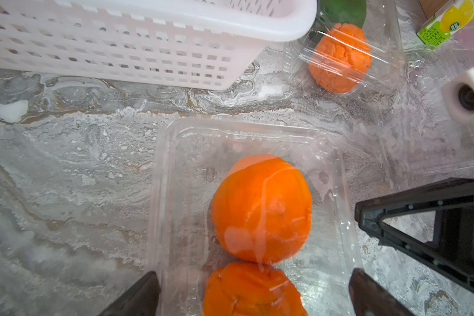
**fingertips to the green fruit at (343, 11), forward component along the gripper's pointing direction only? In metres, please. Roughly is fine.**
About 0.22 m.

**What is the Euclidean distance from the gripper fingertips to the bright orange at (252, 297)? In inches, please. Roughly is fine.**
About 1 in.

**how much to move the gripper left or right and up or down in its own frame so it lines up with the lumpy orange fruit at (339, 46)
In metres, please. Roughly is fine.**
Right 0.09 m and up 0.10 m.

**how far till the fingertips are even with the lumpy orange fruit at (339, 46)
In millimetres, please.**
About 177 mm.

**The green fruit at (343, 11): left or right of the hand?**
Right.

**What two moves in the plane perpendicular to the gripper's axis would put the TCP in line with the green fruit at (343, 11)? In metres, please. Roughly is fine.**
Right 0.10 m and up 0.14 m.

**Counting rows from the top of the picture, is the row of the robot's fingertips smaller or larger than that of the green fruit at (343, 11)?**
Larger.

